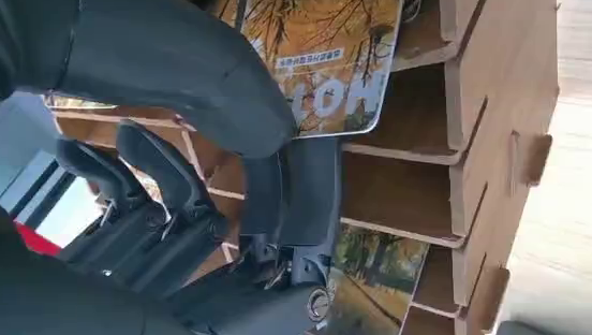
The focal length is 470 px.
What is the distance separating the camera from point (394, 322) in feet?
0.498

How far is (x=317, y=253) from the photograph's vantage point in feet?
0.424

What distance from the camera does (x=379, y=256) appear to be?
0.527ft

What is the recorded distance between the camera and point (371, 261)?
0.161m
